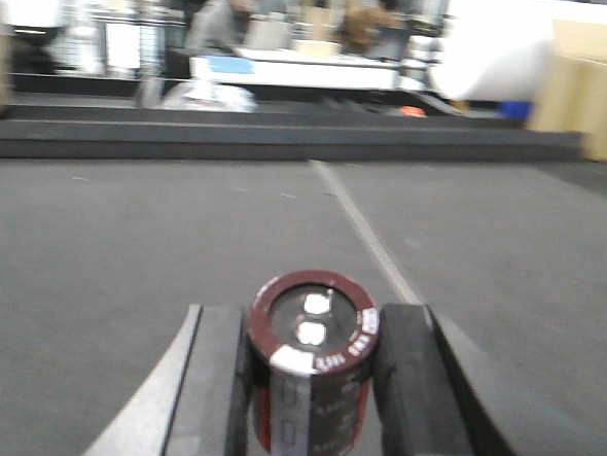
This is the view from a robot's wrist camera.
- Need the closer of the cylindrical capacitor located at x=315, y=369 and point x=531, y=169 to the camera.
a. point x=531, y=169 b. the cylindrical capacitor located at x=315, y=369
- b. the cylindrical capacitor located at x=315, y=369
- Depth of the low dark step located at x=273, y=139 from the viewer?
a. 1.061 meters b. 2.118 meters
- a. 1.061 meters
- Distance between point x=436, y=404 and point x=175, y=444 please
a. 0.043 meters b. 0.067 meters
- a. 0.043 meters
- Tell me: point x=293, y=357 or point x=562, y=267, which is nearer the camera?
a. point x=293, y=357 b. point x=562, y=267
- a. point x=293, y=357
